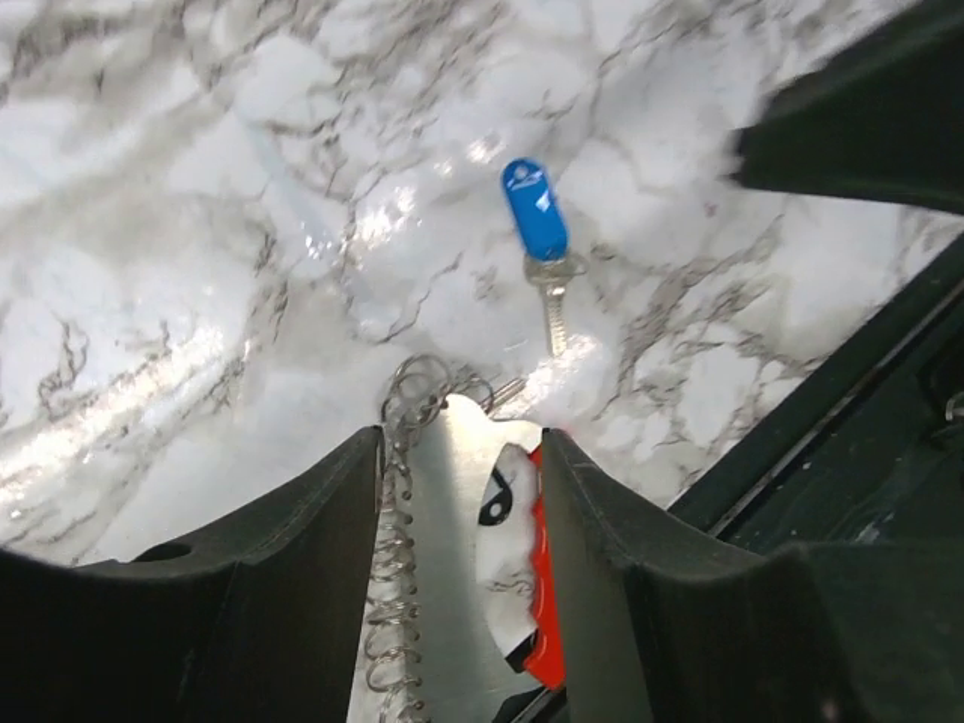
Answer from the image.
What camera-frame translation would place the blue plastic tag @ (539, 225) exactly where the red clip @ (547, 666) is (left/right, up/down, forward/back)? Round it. 0 inches to the right, 8 inches down, 0 inches back
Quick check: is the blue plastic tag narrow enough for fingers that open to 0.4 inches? No
